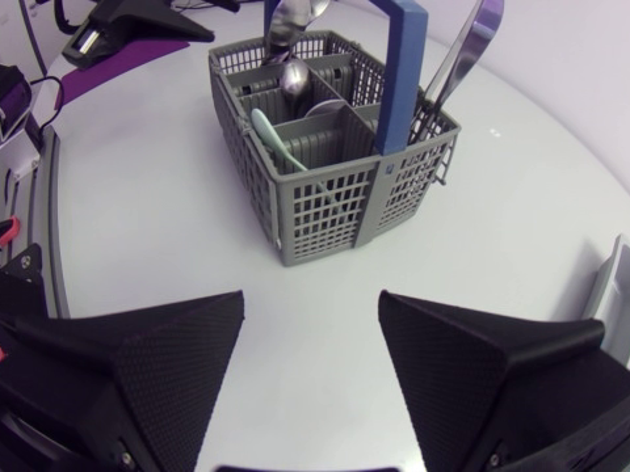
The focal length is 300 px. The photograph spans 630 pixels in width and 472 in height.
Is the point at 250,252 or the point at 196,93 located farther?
the point at 196,93

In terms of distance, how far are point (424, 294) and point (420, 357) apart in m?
0.187

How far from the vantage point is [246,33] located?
573 millimetres

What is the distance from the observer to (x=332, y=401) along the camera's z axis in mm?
201

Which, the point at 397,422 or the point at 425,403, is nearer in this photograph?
the point at 425,403

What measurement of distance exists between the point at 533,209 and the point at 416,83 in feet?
0.993

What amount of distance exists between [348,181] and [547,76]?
0.639 meters

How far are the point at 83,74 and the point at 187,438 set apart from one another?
2.797 ft

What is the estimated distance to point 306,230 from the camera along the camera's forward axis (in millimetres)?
221

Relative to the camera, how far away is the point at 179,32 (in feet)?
0.512

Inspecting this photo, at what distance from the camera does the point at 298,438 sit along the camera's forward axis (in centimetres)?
18.5

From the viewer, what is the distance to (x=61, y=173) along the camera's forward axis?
0.317 m

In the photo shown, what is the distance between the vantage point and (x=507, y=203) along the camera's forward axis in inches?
12.46

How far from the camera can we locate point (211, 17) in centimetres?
66.9

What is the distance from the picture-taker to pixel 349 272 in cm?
26.2

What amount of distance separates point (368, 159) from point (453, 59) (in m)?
0.104

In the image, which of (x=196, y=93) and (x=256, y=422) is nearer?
(x=256, y=422)

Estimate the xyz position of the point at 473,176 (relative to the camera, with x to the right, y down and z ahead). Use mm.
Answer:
(202, -74, 337)

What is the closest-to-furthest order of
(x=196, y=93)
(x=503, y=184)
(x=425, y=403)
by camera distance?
(x=425, y=403) → (x=503, y=184) → (x=196, y=93)

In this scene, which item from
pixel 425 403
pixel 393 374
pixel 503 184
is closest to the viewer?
pixel 425 403

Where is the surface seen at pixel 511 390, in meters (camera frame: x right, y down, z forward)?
(0.036, 0.029, 0.041)

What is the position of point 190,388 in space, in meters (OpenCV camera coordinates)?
(-0.033, 0.041, 0.067)

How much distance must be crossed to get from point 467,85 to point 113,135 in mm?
641
